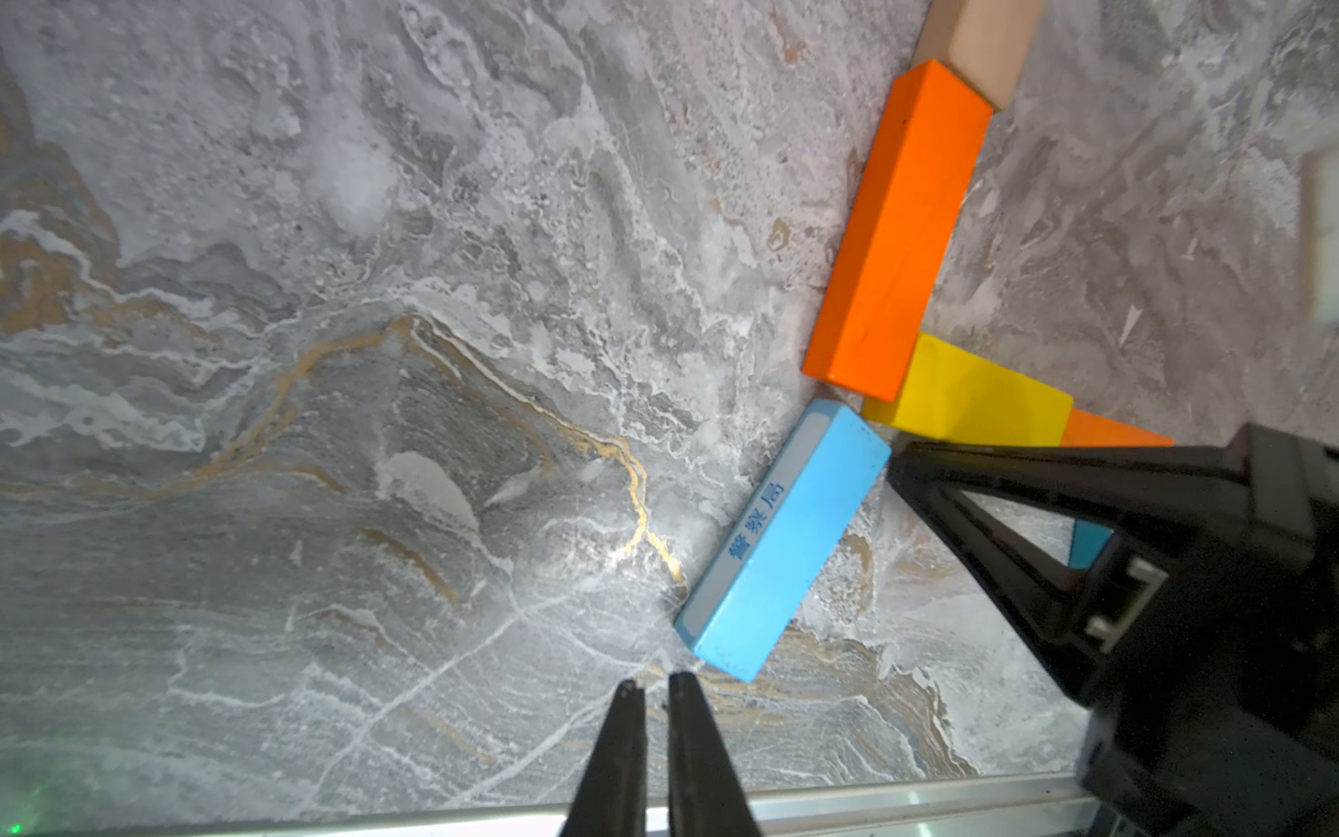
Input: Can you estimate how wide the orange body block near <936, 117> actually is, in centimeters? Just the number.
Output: 3.2
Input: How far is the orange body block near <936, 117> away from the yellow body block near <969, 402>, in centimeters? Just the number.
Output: 8.5
